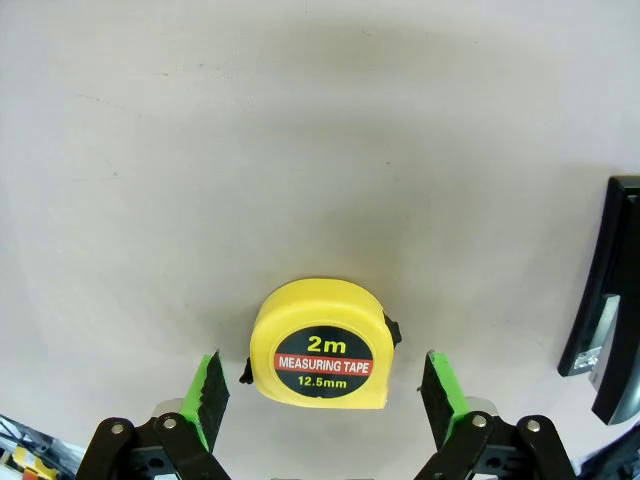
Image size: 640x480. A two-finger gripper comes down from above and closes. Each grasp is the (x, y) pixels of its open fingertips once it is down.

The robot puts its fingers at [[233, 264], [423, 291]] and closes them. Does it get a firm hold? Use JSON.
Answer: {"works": false, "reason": "slips"}

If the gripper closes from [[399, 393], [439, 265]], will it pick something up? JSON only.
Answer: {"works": false, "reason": "slips"}

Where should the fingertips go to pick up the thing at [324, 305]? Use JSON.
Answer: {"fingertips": [[230, 325], [414, 341]]}

